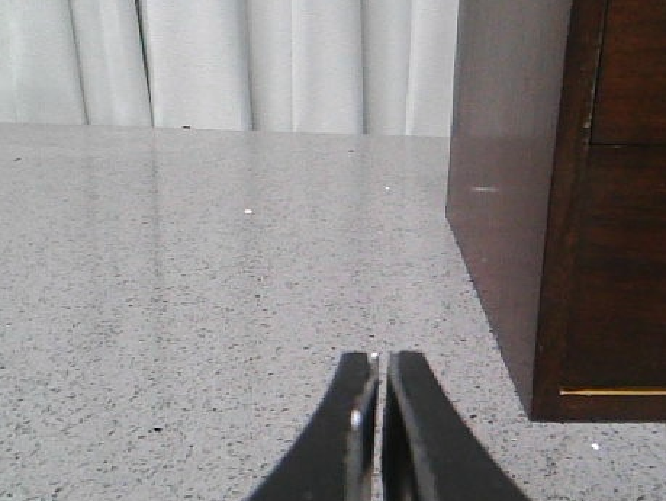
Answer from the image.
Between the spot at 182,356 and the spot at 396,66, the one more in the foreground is the spot at 182,356.
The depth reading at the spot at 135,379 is 13.0 inches.
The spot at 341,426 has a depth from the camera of 3.5 inches.
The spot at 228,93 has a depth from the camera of 30.2 inches.
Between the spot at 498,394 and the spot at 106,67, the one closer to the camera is the spot at 498,394.
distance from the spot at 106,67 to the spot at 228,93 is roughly 5.1 inches
